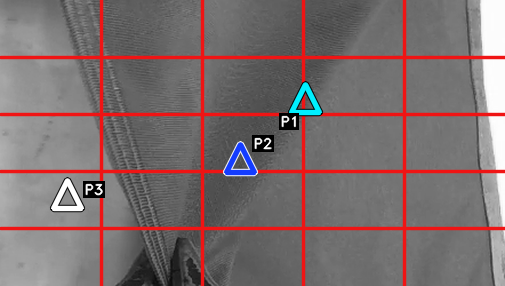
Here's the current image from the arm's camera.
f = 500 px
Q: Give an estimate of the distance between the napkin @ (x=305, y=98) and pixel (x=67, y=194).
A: 10.0 centimeters.
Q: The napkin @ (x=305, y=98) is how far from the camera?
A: 20.3 centimeters.
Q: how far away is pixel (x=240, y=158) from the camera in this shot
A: 18.4 centimeters.
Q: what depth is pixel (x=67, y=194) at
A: 15.4 centimeters.
